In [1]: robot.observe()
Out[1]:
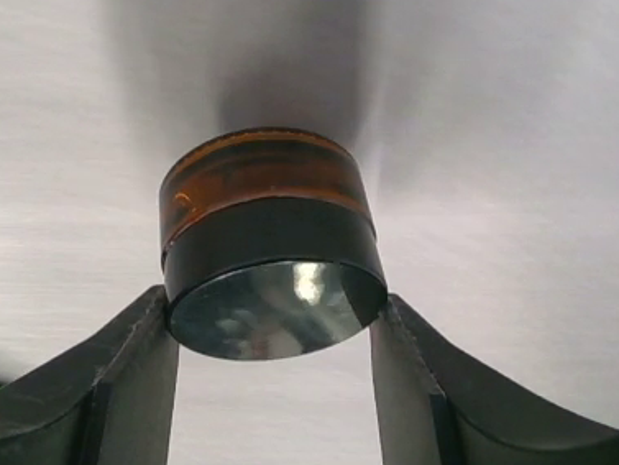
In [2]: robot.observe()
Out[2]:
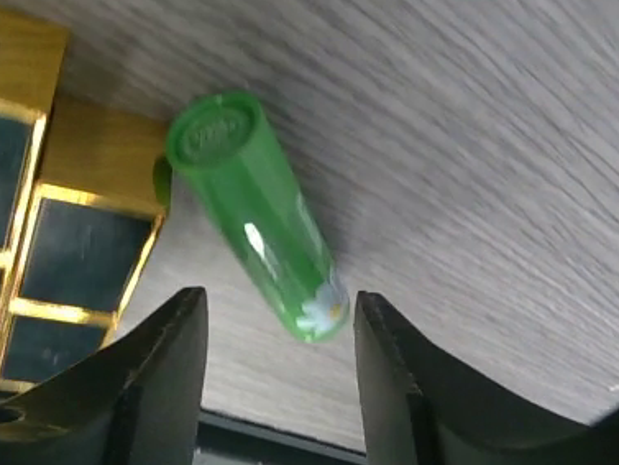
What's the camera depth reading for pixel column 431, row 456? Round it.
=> Pixel column 431, row 456 sits about 0.07 m away.
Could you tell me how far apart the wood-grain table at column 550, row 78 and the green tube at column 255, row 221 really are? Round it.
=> Somewhere around 0.06 m.
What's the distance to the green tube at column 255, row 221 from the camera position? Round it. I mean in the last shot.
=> The green tube at column 255, row 221 sits about 0.12 m away.
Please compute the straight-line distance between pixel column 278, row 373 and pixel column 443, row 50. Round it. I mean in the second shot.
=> Approximately 0.13 m.
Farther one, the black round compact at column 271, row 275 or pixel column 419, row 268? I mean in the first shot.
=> The farther one is pixel column 419, row 268.
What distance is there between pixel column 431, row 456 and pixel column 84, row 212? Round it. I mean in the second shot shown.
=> ~0.07 m
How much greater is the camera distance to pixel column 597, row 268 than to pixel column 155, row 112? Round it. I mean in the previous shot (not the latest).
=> About 0.03 m.
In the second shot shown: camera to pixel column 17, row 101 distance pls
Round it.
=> About 0.09 m.
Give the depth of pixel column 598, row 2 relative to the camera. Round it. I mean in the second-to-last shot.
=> About 0.13 m.
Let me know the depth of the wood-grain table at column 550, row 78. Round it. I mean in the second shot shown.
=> 0.12 m or so.
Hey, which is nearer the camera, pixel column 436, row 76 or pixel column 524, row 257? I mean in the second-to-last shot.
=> Pixel column 436, row 76 is closer.
